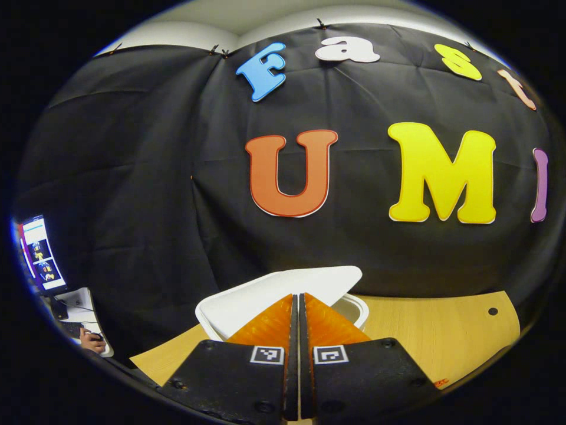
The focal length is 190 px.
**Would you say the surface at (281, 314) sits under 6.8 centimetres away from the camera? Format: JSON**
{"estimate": false}

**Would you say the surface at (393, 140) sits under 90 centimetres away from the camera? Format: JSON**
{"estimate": true}

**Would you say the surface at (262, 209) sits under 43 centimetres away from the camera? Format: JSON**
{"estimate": false}

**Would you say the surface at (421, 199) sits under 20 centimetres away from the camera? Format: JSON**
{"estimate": false}

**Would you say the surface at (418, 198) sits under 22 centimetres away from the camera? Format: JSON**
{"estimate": false}

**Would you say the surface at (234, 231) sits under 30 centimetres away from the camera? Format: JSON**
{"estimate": false}

